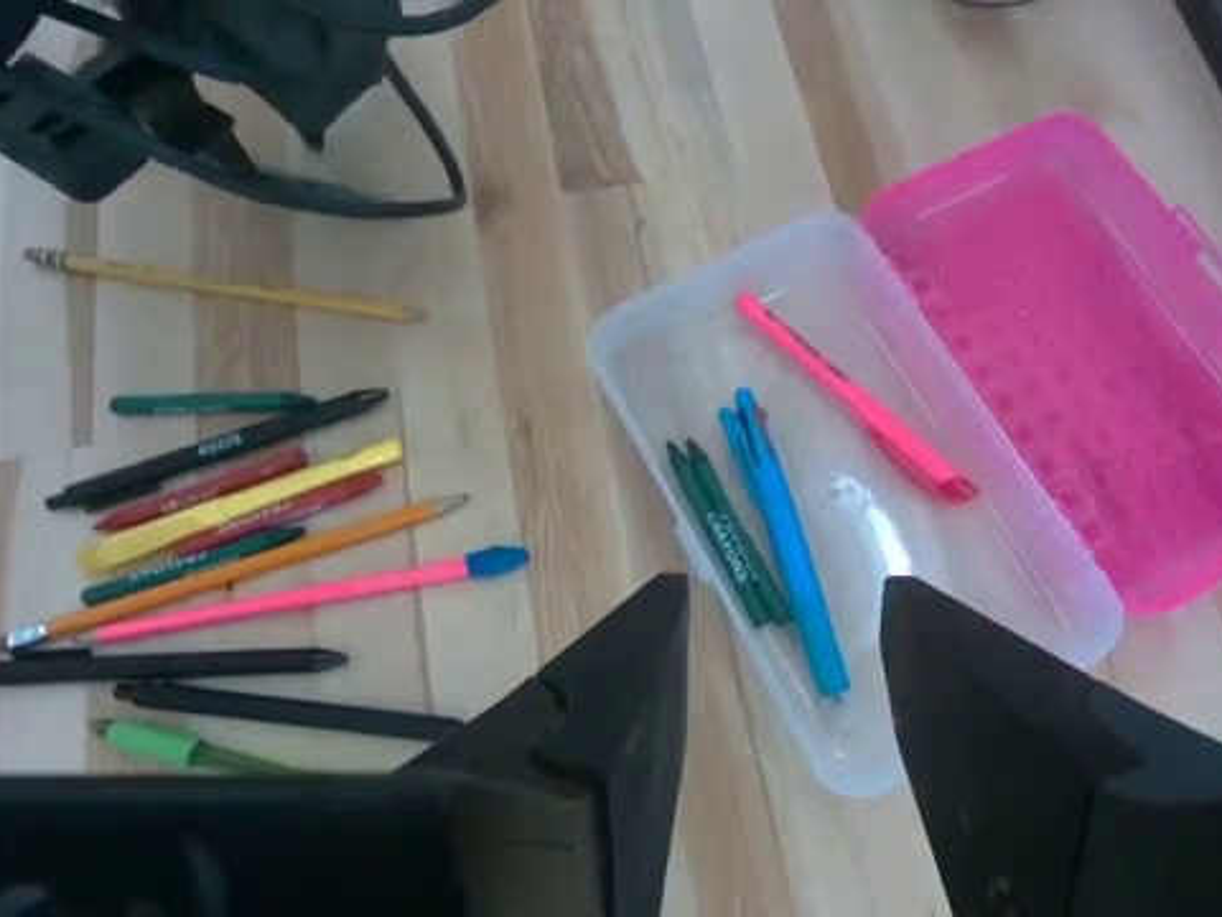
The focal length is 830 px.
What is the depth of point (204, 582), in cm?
33.6
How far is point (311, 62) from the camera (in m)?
0.287
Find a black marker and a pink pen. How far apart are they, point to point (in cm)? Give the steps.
Black marker: at (128, 482), depth: about 34.6 cm
Pink pen: at (907, 449), depth: about 35.4 cm
Offset in the image plane: about 33.0 cm
Depth offset = 35.4 - 34.6 = 0.8 cm
Distance = sqrt(offset in the image plane^2 + depth offset^2) = sqrt(33.0^2 + 0.8^2) = 33.0 cm
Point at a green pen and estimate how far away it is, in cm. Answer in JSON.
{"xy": [268, 538], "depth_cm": 34.3}
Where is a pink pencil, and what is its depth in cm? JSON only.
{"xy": [490, 561], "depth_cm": 34.1}
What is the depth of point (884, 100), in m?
0.434
